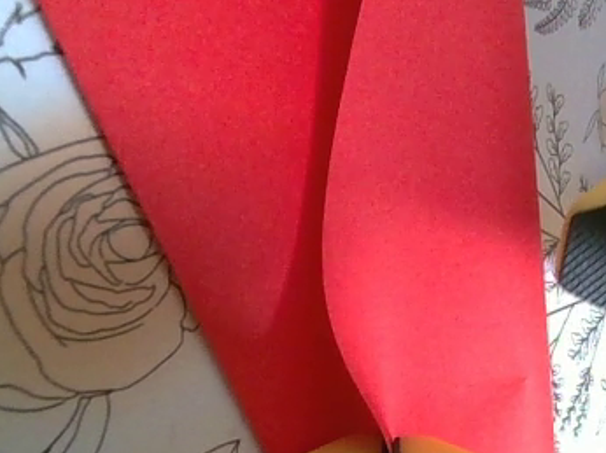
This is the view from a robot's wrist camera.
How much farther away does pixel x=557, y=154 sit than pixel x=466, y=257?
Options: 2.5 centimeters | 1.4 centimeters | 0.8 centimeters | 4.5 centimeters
2.5 centimeters
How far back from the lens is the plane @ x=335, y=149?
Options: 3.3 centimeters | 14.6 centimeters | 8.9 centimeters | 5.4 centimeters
8.9 centimeters
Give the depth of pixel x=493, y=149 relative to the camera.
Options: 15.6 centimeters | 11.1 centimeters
11.1 centimeters
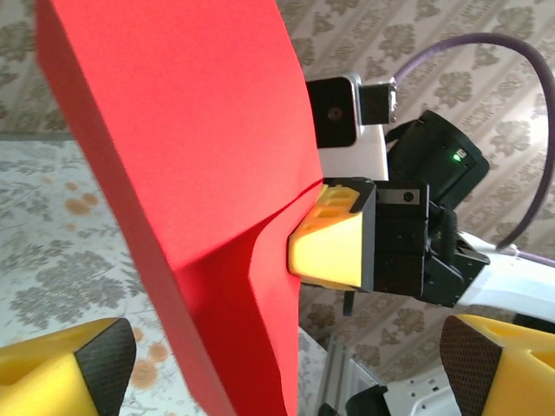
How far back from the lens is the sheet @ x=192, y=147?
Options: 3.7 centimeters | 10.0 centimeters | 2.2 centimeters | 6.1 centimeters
10.0 centimeters
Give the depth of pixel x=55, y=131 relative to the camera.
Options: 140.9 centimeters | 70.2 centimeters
70.2 centimeters
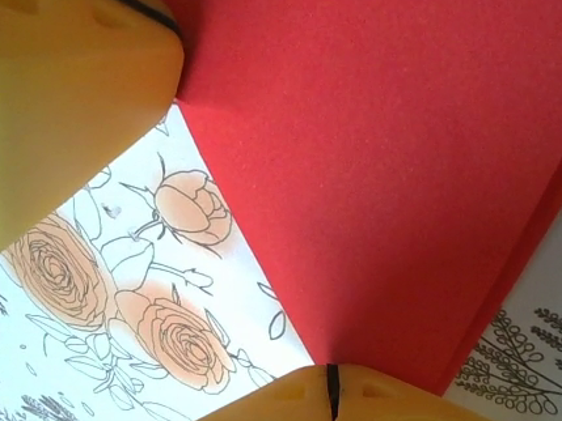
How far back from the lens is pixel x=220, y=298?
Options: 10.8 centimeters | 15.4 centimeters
10.8 centimeters
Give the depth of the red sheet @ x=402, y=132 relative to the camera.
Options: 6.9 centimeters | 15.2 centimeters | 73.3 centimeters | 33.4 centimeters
6.9 centimeters
